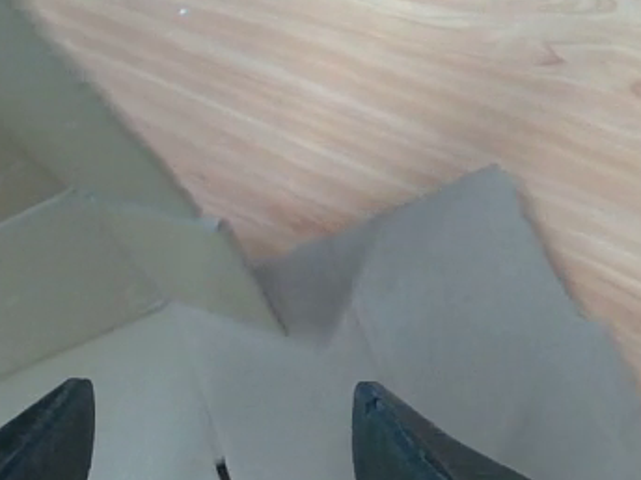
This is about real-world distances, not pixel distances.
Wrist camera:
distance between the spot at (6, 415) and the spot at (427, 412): 15.9 cm
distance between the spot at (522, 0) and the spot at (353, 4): 6.3 cm
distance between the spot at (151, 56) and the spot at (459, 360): 17.8 cm
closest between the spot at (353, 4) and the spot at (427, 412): the spot at (427, 412)
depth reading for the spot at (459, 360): 24.5 cm
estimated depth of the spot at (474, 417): 23.8 cm
